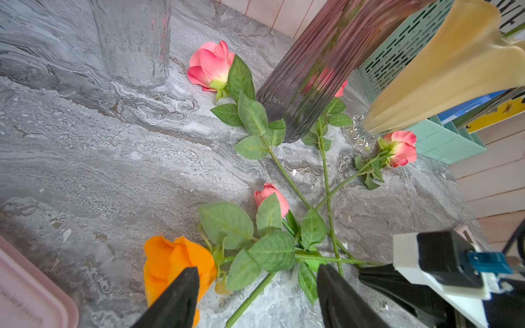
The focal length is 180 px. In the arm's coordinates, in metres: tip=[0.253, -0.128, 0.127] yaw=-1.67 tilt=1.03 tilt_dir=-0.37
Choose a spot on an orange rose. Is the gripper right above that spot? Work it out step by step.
Orange rose: pixel (181, 254)
Spot straight below the gripper: (219, 273)
Error right in the image: about -0.034 m
Error up in the image: about 0.012 m
Image right, in the arm's axes = (cos(yaw), sin(yaw)) = (cos(-1.67), sin(-1.67)) = (-0.099, -0.995)
Image up, in the arm's axes = (-sin(yaw), cos(yaw)) = (0.995, -0.099)
Move = error right * image right + error up * image up = -0.034 * (-0.099, -0.995) + 0.012 * (0.995, -0.099) = (0.015, 0.033) m
Target = tip + move = (0.253, -0.128) + (0.015, 0.033) = (0.268, -0.095) m
Distance to move = sqrt(0.015^2 + 0.033^2) = 0.036 m
Lined up (within 0.02 m)? 0.036 >= 0.02, so no
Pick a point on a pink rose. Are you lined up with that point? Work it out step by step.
Pink rose: pixel (270, 188)
Spot straight below the gripper: (219, 273)
Error right in the image: about 0.056 m
Error up in the image: about 0.086 m
Image right, in the arm's axes = (cos(yaw), sin(yaw)) = (cos(-1.67), sin(-1.67)) = (-0.099, -0.995)
Image up, in the arm's axes = (-sin(yaw), cos(yaw)) = (0.995, -0.099)
Move = error right * image right + error up * image up = 0.056 * (-0.099, -0.995) + 0.086 * (0.995, -0.099) = (0.080, -0.064) m
Target = tip + move = (0.253, -0.128) + (0.080, -0.064) = (0.333, -0.192) m
Distance to move = sqrt(0.080^2 + (-0.064)^2) = 0.102 m
Lined up (within 0.02 m)? 0.102 >= 0.02, so no
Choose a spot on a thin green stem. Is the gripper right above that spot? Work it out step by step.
Thin green stem: pixel (259, 288)
Spot straight below the gripper: (219, 273)
Error right in the image: about 0.050 m
Error up in the image: about -0.012 m
Image right, in the arm's axes = (cos(yaw), sin(yaw)) = (cos(-1.67), sin(-1.67)) = (-0.099, -0.995)
Image up, in the arm's axes = (-sin(yaw), cos(yaw)) = (0.995, -0.099)
Move = error right * image right + error up * image up = 0.050 * (-0.099, -0.995) + (-0.012) * (0.995, -0.099) = (-0.017, -0.049) m
Target = tip + move = (0.253, -0.128) + (-0.017, -0.049) = (0.236, -0.177) m
Distance to move = sqrt((-0.017)^2 + (-0.049)^2) = 0.052 m
Lined up (within 0.02 m)? 0.052 >= 0.02, so no
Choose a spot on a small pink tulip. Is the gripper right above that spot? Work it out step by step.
Small pink tulip: pixel (212, 59)
Spot straight below the gripper: (219, 273)
Error right in the image: about -0.038 m
Error up in the image: about 0.240 m
Image right, in the arm's axes = (cos(yaw), sin(yaw)) = (cos(-1.67), sin(-1.67)) = (-0.099, -0.995)
Image up, in the arm's axes = (-sin(yaw), cos(yaw)) = (0.995, -0.099)
Move = error right * image right + error up * image up = -0.038 * (-0.099, -0.995) + 0.240 * (0.995, -0.099) = (0.243, 0.014) m
Target = tip + move = (0.253, -0.128) + (0.243, 0.014) = (0.496, -0.114) m
Distance to move = sqrt(0.243^2 + 0.014^2) = 0.243 m
Lined up (within 0.02 m)? 0.243 >= 0.02, so no
